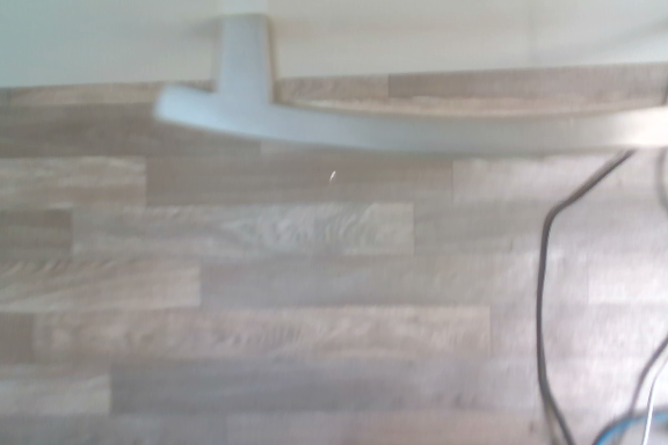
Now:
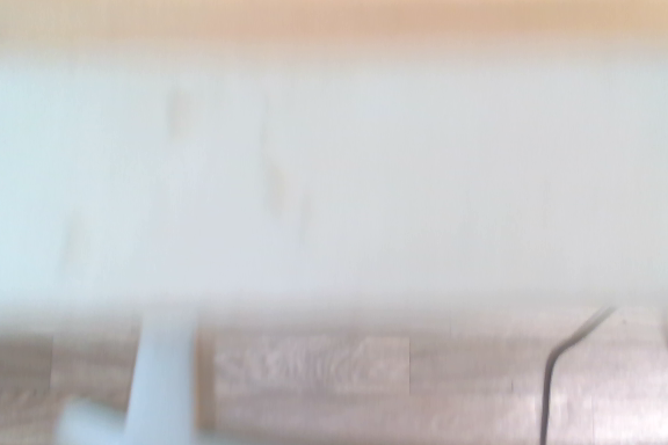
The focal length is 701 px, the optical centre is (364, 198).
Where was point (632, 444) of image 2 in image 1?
[624, 294]
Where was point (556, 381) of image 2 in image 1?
[553, 239]
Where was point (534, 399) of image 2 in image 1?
[531, 255]
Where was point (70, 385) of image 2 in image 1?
[92, 254]
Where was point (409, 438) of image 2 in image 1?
[415, 294]
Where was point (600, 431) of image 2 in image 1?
[593, 283]
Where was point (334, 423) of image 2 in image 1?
[344, 283]
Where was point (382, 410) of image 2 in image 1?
[388, 270]
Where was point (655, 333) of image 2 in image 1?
[649, 191]
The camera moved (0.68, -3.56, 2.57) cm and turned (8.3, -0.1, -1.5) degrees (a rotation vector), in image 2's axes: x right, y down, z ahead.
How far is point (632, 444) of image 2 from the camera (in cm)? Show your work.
Match in image 1: (624, 294)
Lens distortion: small
With the camera's turn undone = (624, 294) rotated by (-8.3, 0.1, 1.5) degrees = (630, 408)
Disparity in y = 408 - 444 = -36 px
Pixels from centre = 408 - 198 = 210 px
Depth = (focal length × move down - pixels from centre × move ahead) / disparity = (701 × (-3.56) - 210 × 2.57) / (-36) = (-2495.56 - 539.7) / (-36) = -3035.26 / (-36) = 84.3 cm
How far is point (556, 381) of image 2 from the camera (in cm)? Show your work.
Match in image 1: (553, 239)
Lens distortion: small
With the camera's turn undone = (553, 239) rotated by (-8.3, 0.1, 1.5) degrees = (556, 348)
Disparity in y = 348 - 381 = -33 px
Pixels from centre = 348 - 198 = 150 px
Depth = (focal length × move down - pixels from centre × move ahead) / disparity = (701 × (-3.56) - 150 × 2.57) / (-33) = (-2495.56 - 385.5) / (-33) = -2881.06 / (-33) = 87.3 cm
